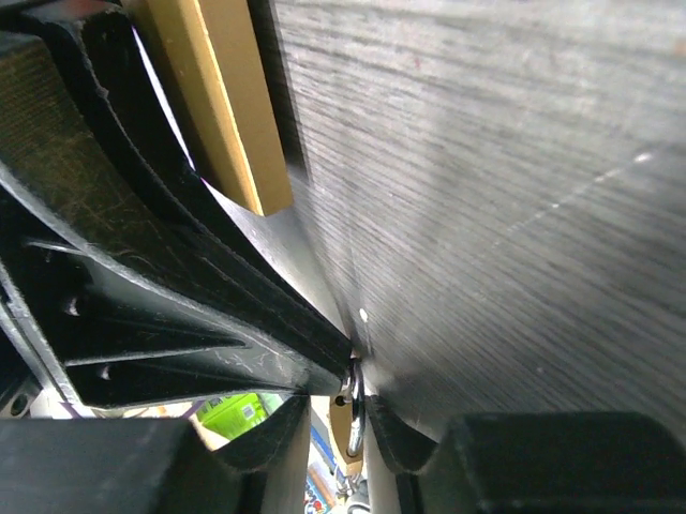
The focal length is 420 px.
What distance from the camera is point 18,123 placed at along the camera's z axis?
6.6cm

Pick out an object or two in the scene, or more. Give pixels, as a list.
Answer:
- silver ring [354,412]

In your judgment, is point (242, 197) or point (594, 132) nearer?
point (594, 132)

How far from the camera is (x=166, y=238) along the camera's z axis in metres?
0.10

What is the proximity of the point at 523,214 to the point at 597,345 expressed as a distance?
2.3 cm

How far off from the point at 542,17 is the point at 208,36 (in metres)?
0.06

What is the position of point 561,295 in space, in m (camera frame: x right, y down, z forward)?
(0.033, 0.006, 0.063)

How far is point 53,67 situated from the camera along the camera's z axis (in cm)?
6.8

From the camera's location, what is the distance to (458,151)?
6.4cm

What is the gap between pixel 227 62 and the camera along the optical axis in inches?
3.02

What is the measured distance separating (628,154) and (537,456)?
31 mm

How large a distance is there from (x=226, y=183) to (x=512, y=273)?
7.0 centimetres

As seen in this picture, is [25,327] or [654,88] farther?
[25,327]

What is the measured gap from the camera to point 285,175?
10.0 cm

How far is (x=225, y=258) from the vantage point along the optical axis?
109 mm

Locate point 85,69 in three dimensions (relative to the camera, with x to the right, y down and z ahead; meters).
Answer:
(-0.046, -0.034, 0.074)

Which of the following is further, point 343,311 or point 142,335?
point 343,311

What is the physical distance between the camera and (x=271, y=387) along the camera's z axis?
0.13 m
